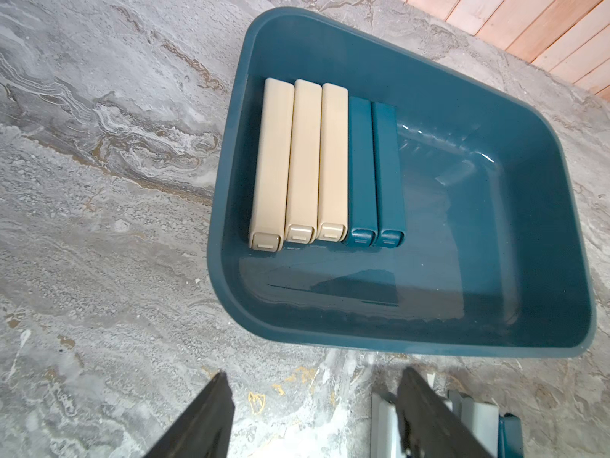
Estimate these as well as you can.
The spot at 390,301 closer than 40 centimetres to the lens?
Yes

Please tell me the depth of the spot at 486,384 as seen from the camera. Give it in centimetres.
25.6 centimetres

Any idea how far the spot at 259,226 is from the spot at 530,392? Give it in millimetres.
338 millimetres

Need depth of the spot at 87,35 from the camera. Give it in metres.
0.236 metres

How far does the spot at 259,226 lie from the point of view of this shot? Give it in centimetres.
20.0 centimetres

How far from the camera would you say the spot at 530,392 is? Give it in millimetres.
268 millimetres

